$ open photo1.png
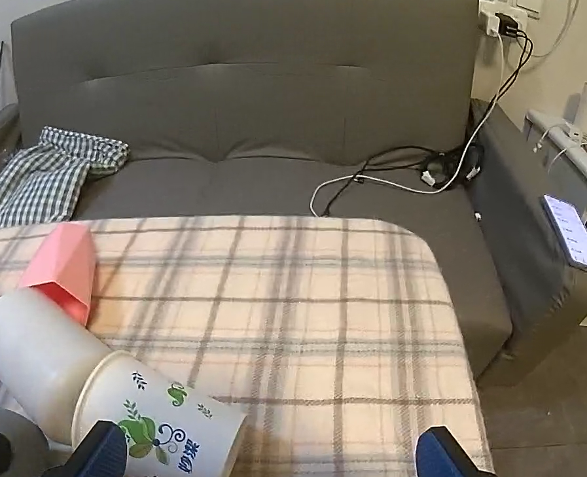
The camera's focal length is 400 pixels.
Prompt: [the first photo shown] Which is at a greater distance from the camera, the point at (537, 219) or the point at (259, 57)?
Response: The point at (259, 57)

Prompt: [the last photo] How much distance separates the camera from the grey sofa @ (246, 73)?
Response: 84.5 centimeters

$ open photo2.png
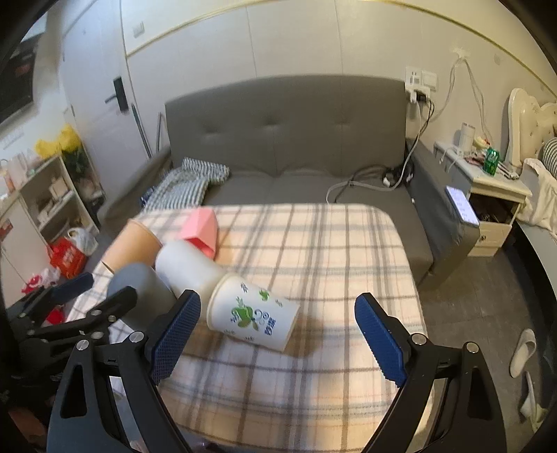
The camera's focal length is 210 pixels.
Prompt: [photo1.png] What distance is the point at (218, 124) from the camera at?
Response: 90.6 centimeters

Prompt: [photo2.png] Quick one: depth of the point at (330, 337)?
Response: 21.7 centimeters

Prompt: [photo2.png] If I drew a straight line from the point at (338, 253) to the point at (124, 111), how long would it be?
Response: 152.3 centimeters

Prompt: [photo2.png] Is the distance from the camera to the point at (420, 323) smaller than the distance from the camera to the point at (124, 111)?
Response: Yes

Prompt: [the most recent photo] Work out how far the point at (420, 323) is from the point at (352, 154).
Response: 77.5 centimeters

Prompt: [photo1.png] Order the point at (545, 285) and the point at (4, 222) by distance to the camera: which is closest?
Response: The point at (545, 285)

